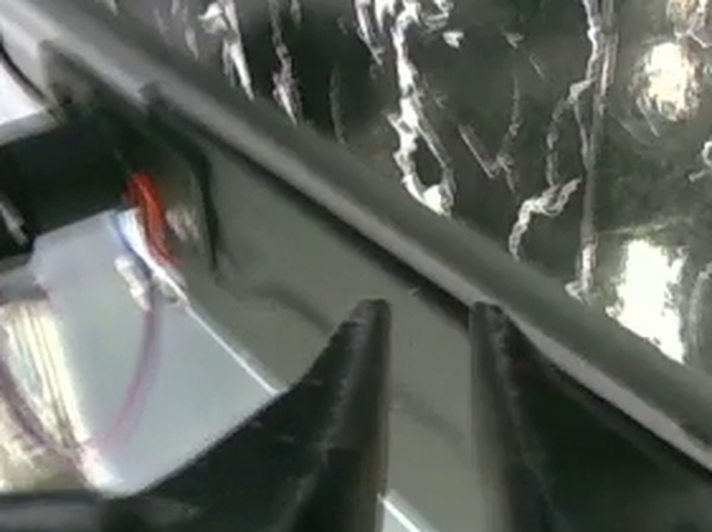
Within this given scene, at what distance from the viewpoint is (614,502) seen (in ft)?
0.251

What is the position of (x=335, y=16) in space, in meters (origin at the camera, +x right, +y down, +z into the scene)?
(-0.007, -0.087, 0.344)

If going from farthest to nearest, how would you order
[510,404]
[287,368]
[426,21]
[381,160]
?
1. [287,368]
2. [381,160]
3. [426,21]
4. [510,404]

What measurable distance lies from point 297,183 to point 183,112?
3.93 inches

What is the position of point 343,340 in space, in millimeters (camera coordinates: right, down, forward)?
(-1, 9, 128)

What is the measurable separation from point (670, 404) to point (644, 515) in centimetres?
21.9

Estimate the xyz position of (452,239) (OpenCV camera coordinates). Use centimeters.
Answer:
(3.3, -0.9, 33.8)

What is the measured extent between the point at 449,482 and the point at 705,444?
0.464 ft

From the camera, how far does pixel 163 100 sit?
1.648ft

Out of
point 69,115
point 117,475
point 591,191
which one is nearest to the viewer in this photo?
point 591,191

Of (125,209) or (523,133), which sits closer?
(523,133)

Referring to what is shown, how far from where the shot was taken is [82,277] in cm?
75.6

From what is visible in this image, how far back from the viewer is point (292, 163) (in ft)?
1.363

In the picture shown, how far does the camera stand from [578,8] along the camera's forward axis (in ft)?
0.810

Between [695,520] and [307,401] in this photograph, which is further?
[307,401]

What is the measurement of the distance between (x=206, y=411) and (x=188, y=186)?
0.185m

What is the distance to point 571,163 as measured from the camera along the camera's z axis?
0.273 metres

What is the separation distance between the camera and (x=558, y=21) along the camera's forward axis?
0.255 meters

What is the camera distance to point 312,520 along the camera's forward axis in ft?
0.242

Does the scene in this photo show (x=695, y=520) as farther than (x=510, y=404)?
No

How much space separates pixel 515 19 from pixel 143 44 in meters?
0.278

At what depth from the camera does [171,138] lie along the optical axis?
1.647ft

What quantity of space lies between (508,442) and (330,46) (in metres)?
0.279
